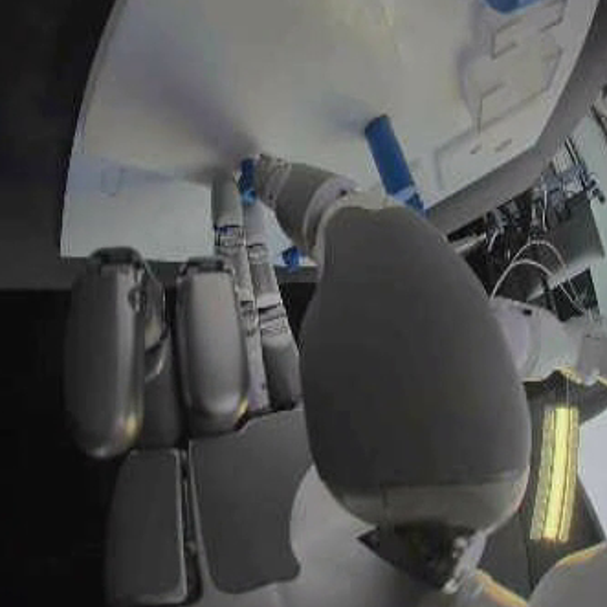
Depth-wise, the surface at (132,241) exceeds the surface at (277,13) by 0.100 m.
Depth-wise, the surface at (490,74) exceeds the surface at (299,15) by 0.027 m.
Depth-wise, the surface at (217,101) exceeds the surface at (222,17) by 0.029 m.
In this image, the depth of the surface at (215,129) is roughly 0.096 m.
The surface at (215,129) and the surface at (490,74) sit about 0.152 m from each other.
